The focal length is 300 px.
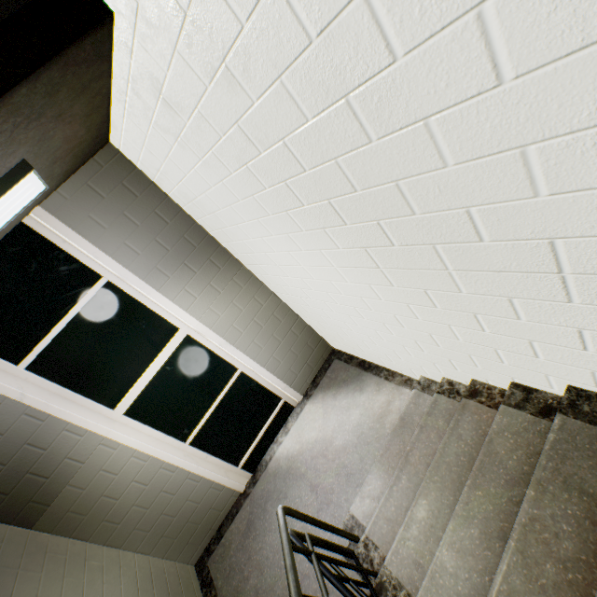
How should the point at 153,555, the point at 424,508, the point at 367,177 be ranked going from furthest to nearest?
the point at 153,555 → the point at 424,508 → the point at 367,177

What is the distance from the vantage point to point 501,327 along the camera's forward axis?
146 cm

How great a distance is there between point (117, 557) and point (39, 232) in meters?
3.08

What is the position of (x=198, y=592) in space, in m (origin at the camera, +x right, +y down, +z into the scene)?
(-1.04, 3.05, 3.10)

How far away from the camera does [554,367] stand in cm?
148

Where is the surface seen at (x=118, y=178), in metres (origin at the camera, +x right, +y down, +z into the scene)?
(-1.59, -1.06, 2.63)

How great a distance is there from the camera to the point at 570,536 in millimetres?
1216

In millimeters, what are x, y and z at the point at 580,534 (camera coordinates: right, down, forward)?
(1137, 949, 1203)

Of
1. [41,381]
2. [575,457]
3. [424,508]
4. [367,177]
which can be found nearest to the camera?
[367,177]

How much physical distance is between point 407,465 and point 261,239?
2.08 meters

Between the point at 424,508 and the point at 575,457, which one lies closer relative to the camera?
the point at 575,457

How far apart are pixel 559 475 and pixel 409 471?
109 cm

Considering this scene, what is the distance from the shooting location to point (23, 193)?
1.78 m

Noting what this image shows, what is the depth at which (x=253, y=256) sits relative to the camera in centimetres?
290

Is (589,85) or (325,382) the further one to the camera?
(325,382)

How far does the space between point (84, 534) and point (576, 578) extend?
144 inches

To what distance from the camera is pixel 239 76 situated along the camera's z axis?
3.69ft

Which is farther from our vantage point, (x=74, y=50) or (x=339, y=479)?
(x=339, y=479)

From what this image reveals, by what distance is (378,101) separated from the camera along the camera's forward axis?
0.89 metres

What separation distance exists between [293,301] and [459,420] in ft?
6.41

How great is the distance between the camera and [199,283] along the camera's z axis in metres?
3.10

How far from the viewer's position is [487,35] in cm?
63

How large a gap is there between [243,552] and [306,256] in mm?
3158
